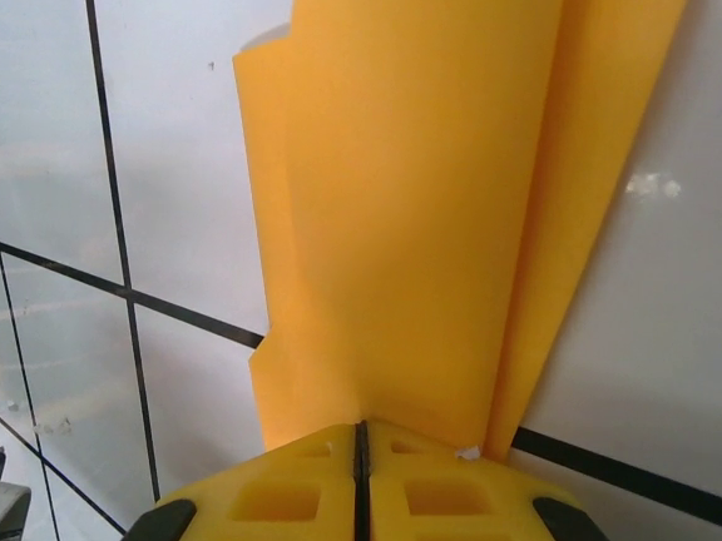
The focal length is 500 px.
Q: Depth check: is the surface at (183, 373) in front of the paper at (428, 211) from the camera's point of view? Return a boolean.
A: False
Q: Measure the straight-line distance from the surface at (183, 373) to the paper at (428, 211). Measure in centimeters.
A: ~8.8 centimetres.
Q: Range to the surface at (545, 456)? Measure in centimeters.
A: ~7.4 centimetres.
Q: I'm trying to tell which is farther from the camera, the surface at (251, 499) or the surface at (19, 179).
A: The surface at (19, 179).
Q: Is the separation between the surface at (509, 38) and the camera under 3.7 centimetres? Return a boolean.
A: False
Q: Please report the distance between the lens and the surface at (156, 261). Measure in centimeters.
A: ~12.6 centimetres.
